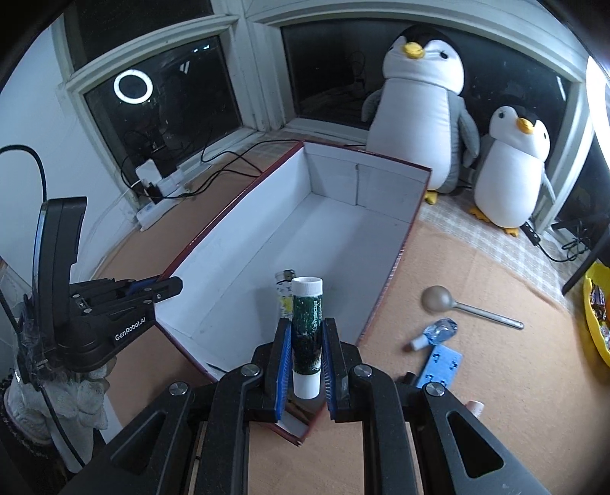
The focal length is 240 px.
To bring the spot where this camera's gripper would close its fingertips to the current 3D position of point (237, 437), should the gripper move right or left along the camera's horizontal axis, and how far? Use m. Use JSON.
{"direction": "left", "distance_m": 0.019}

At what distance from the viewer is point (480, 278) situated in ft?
0.873

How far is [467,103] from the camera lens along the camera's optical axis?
0.905ft

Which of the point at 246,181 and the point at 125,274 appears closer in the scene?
the point at 125,274

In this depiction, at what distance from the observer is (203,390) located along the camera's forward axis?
0.229ft

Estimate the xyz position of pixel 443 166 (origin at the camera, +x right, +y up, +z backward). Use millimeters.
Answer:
(221, 159, -309)

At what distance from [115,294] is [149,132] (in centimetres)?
40.5

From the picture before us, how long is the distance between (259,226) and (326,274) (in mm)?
112

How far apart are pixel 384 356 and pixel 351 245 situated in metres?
0.159

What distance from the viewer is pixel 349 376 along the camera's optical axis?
0.253ft

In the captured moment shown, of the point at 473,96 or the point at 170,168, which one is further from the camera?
the point at 170,168

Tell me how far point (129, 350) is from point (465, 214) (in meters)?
0.593

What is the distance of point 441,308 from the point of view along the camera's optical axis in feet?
0.823

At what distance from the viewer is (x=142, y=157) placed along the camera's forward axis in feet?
1.234

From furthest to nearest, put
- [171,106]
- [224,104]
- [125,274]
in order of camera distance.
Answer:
[224,104]
[171,106]
[125,274]

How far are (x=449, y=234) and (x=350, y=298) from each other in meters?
0.194

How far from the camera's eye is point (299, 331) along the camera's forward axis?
0.368 feet

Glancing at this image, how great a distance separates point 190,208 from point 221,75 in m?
0.393

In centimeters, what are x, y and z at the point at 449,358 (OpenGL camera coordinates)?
(15.9, -10.4, -21.0)

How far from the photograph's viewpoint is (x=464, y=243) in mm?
303

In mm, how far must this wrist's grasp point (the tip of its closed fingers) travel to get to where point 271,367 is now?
51

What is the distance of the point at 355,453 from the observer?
17.6 centimetres

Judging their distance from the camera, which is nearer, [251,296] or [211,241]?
[211,241]

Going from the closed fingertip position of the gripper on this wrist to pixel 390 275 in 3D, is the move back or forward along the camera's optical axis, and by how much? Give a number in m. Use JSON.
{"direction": "forward", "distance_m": 0.043}

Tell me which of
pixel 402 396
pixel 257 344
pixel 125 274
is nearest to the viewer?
pixel 402 396

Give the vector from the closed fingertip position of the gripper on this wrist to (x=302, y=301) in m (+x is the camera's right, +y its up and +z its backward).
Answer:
(-0.003, 0.019, 0.016)

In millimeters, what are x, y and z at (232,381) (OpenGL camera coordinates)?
(-25, -39, -70)
